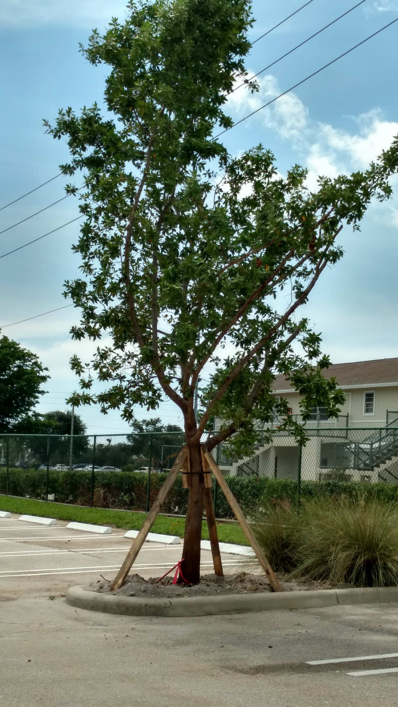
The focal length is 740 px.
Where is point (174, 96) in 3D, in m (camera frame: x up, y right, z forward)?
(3.14, -0.29, 9.02)

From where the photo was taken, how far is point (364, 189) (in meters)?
9.17

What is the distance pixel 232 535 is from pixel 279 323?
7.57 m

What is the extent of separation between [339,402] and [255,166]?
3.47m

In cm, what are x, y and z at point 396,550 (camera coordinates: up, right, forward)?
(-250, 251, 938)

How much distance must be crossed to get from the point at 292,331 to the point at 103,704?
18.8 ft

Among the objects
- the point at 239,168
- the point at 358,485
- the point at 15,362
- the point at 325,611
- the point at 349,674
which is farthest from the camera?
the point at 15,362

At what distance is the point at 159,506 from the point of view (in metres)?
8.83

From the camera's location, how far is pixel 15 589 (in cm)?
991

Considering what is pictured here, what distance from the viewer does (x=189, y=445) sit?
9.30 m

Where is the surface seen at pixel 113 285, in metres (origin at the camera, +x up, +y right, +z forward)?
(0.83, -1.04, 8.97)

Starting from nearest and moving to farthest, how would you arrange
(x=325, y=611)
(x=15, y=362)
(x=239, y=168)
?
(x=325, y=611), (x=239, y=168), (x=15, y=362)

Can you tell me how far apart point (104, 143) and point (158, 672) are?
250 inches

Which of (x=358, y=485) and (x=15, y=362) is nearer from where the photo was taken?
(x=358, y=485)

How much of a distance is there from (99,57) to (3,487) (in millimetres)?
23592

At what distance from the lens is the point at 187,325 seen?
805cm

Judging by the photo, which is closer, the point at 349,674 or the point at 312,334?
the point at 349,674

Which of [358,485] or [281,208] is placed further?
[358,485]

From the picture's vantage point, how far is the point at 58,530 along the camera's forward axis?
60.4ft

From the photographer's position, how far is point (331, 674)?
5.77m

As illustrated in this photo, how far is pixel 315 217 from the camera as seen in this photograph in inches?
355

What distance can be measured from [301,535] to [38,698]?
551 centimetres

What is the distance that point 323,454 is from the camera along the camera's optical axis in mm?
24031
